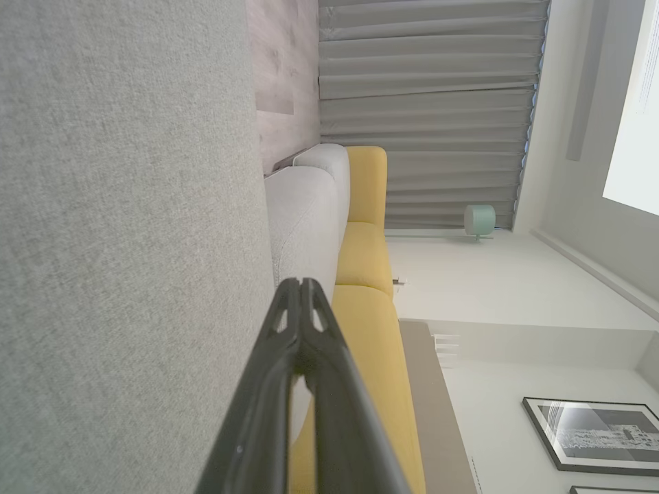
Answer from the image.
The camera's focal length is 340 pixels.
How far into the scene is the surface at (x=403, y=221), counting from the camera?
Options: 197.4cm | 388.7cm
388.7cm
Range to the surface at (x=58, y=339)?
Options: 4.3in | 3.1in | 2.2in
4.3in
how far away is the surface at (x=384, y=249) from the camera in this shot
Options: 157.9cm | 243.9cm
243.9cm
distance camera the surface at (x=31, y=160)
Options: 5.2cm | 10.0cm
10.0cm
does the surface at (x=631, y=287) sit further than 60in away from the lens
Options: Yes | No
Yes
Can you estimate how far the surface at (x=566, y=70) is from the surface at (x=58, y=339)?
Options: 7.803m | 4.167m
4.167m
